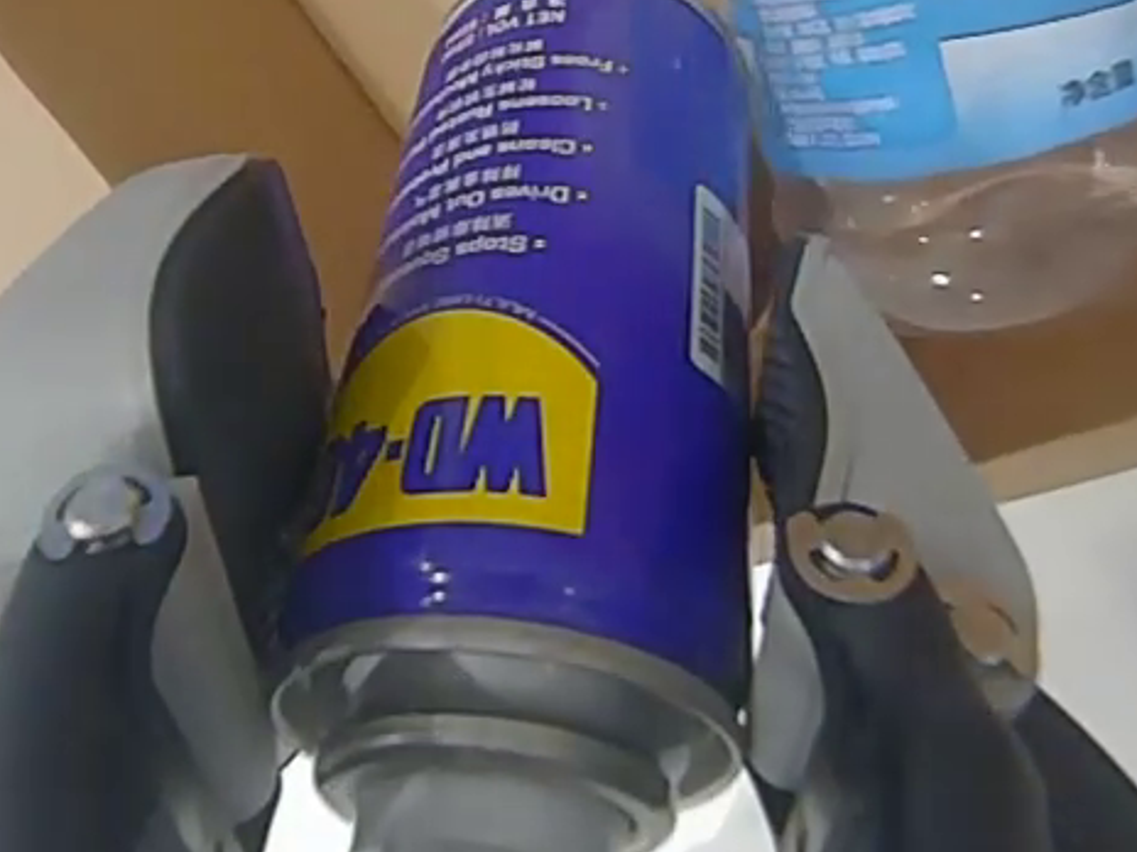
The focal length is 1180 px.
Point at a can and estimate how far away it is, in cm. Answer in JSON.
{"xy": [542, 444], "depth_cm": 10.6}
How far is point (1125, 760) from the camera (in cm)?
25.9
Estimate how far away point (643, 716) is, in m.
0.097
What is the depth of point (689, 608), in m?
0.102
